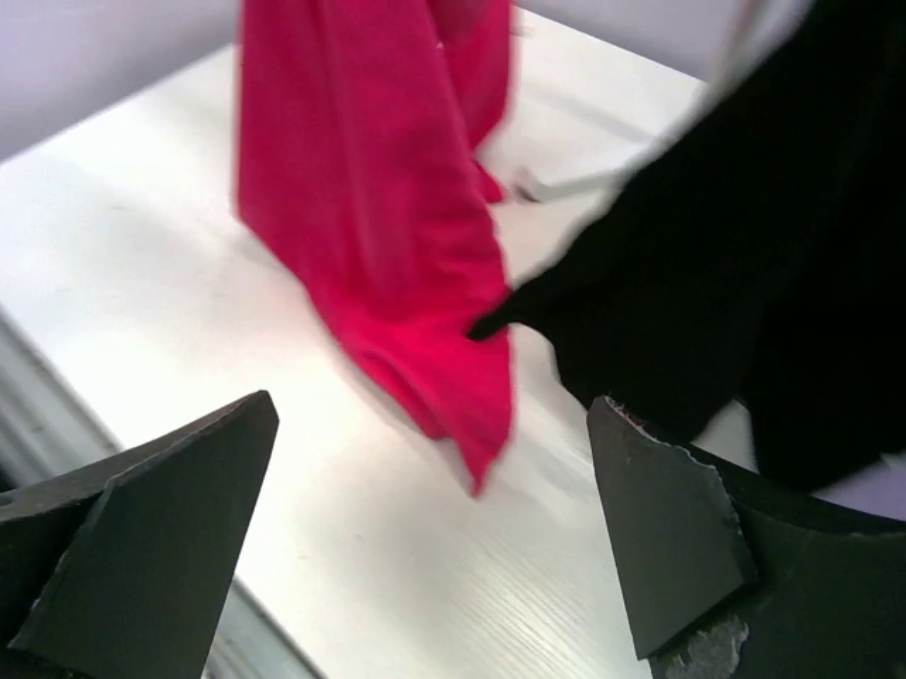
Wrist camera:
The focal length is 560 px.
the black garment near x=741, y=275 forward separation from fingertips along the approach axis = 8 centimetres.
L/R of the black garment near x=741, y=275 w.r.t. gripper = Right.
